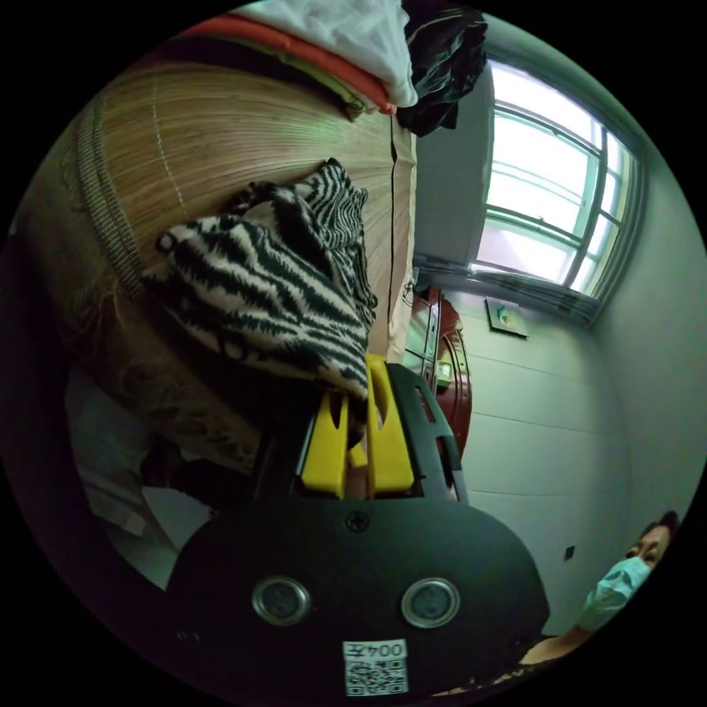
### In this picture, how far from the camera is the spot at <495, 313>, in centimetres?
That's 258 centimetres.

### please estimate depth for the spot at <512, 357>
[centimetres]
It's 216 centimetres away.

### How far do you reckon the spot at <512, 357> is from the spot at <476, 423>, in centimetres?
approx 107 centimetres

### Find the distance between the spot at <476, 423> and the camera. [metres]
About 1.80 metres.

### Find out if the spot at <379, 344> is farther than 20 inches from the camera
Yes.

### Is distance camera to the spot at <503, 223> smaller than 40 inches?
No.

